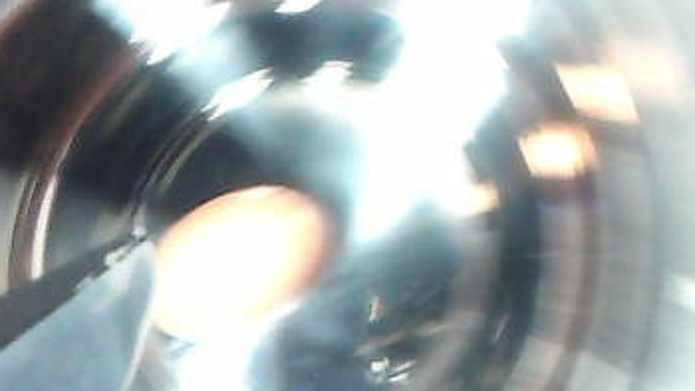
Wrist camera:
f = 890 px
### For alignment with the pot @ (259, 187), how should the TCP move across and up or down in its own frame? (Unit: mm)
87 to the left / 93 down

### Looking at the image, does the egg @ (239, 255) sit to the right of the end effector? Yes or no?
No

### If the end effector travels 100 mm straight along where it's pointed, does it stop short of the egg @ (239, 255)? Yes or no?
Yes

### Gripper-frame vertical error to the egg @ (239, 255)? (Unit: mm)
114 down

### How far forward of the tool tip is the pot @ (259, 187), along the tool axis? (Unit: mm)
198

